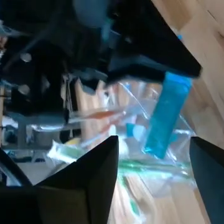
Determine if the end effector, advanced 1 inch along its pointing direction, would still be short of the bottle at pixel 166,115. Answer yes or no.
Yes.

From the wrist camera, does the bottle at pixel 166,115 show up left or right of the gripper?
Right.

